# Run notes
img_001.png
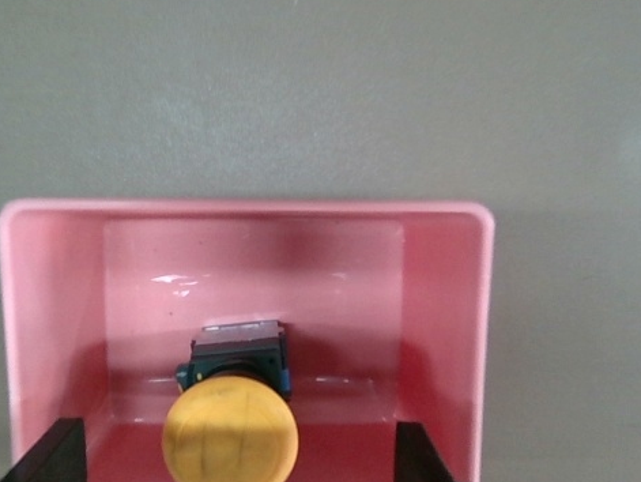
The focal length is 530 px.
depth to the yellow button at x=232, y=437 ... 14.4 centimetres
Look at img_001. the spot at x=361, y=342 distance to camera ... 22.8 centimetres
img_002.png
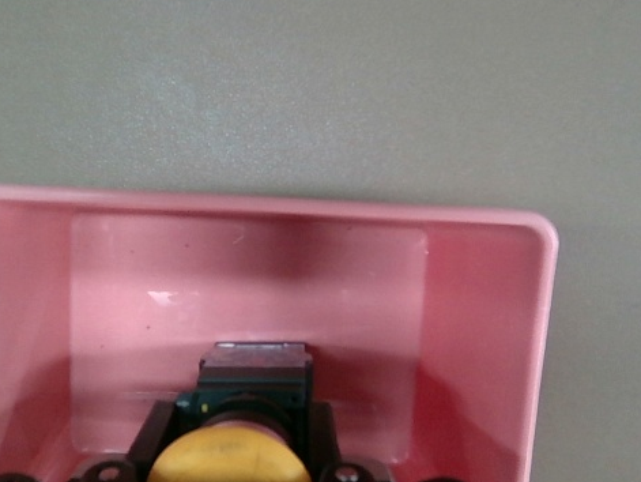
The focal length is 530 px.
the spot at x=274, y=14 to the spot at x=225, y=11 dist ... 1.7 centimetres
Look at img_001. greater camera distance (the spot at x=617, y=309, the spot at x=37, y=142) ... the spot at x=617, y=309
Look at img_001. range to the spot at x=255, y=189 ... 21.7 centimetres
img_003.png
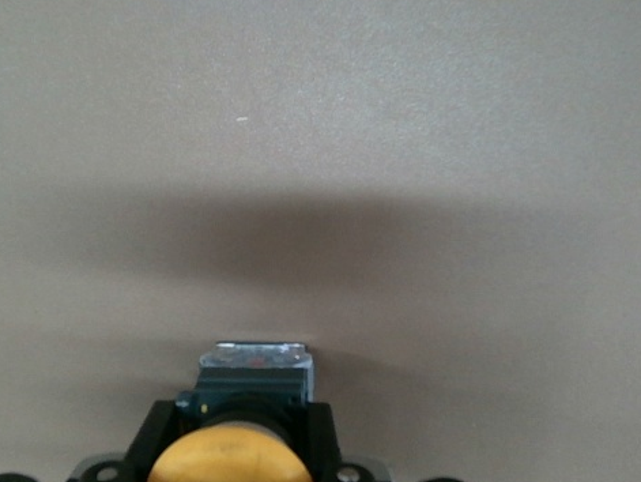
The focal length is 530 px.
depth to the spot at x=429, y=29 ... 16.9 centimetres
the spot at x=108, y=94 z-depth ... 17.3 centimetres
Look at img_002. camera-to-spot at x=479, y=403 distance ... 15.4 centimetres
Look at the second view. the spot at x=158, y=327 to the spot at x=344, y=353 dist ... 6.8 centimetres
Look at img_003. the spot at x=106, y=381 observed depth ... 18.7 centimetres
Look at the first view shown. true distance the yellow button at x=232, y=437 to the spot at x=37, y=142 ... 14.5 centimetres
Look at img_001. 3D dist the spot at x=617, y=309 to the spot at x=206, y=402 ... 18.8 centimetres
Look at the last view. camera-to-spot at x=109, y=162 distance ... 17.6 centimetres
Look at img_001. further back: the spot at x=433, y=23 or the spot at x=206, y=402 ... the spot at x=433, y=23
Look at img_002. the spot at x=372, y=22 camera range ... 18.1 centimetres
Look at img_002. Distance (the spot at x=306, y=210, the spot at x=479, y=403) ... 7.7 centimetres
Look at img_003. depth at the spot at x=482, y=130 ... 17.3 centimetres
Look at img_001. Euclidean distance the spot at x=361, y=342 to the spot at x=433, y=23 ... 13.5 centimetres
